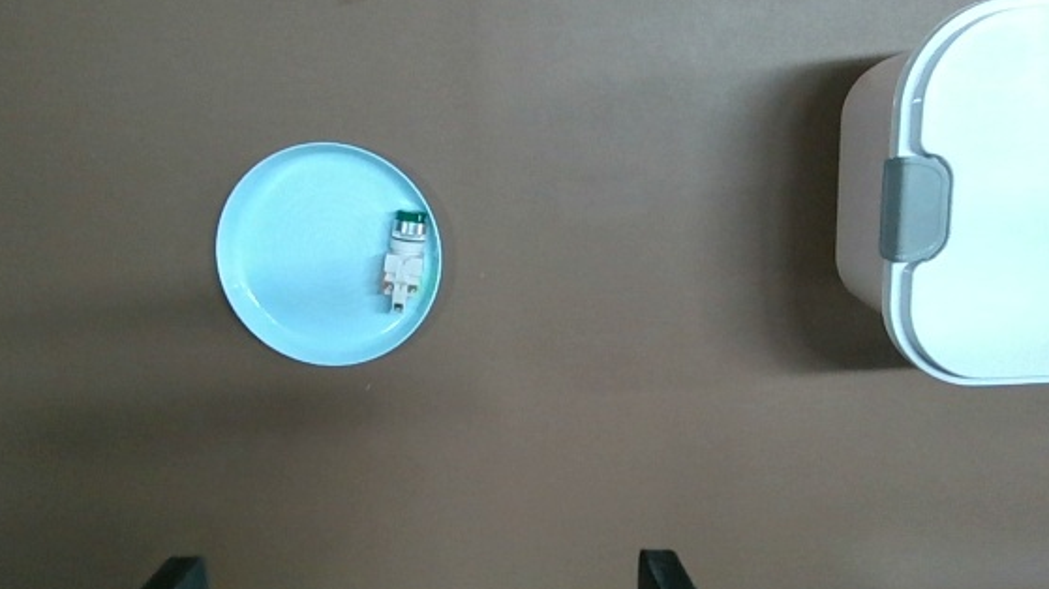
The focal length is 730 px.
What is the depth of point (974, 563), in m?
0.660
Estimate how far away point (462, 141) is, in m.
0.586
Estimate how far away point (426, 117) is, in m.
0.582
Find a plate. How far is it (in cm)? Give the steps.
Location: (306, 220)
Opposite edges: (216, 254), (440, 254)
Apparent size = 440 − 216 = 224 px
Actual size ≈ 18.5 cm
Distance = focal length × actual size / apparent size = 730 × 18.5 / 224 = 60.3 cm
